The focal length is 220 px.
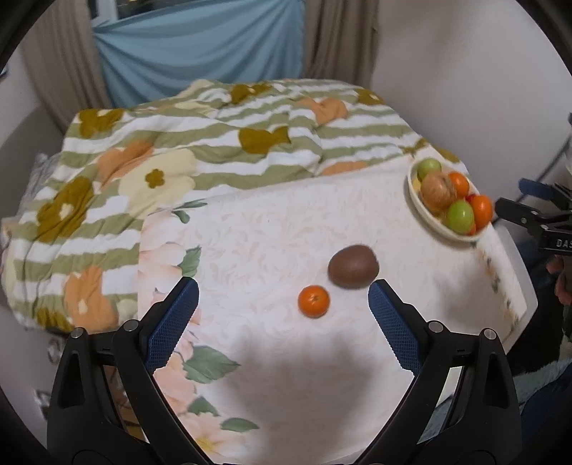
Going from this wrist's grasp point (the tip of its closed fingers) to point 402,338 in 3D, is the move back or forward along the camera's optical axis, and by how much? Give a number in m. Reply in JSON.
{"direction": "back", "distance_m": 0.061}

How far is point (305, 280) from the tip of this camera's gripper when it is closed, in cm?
15.1

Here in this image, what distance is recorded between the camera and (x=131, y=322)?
0.064m

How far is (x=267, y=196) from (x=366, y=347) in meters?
0.264

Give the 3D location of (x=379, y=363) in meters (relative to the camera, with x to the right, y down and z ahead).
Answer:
(0.114, 0.175, 0.207)

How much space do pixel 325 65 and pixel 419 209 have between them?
4.161 ft

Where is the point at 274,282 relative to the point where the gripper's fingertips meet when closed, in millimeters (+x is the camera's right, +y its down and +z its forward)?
(-13, 46, 140)

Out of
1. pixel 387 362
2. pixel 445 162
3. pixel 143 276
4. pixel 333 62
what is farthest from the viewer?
pixel 333 62

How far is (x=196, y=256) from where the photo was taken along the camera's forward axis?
28.8 centimetres

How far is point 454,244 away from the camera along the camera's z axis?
30.1cm

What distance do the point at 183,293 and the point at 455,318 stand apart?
349 mm

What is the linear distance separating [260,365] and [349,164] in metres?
0.583

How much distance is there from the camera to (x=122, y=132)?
630 millimetres

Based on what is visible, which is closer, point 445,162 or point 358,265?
point 358,265

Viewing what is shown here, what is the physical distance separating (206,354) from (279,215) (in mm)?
220

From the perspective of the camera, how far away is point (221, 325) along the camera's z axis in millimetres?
236

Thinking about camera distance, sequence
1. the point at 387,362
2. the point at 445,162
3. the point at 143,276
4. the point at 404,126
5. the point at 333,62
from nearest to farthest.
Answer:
the point at 387,362 → the point at 143,276 → the point at 445,162 → the point at 404,126 → the point at 333,62

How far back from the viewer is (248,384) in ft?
0.640

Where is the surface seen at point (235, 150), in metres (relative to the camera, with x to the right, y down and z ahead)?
(-0.158, -0.219, 0.674)

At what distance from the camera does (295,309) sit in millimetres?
251

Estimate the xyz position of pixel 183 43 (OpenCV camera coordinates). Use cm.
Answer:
(-61.0, -105.4, 90.0)

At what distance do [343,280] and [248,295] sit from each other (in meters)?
0.117

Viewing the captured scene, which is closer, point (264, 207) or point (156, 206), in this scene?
point (264, 207)

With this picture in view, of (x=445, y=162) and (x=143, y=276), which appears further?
(x=445, y=162)

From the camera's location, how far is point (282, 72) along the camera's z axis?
4.191ft

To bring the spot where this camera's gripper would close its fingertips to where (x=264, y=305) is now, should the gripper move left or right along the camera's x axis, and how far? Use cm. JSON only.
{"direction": "left", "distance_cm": 2.4}

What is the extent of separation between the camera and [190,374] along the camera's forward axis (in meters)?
0.196
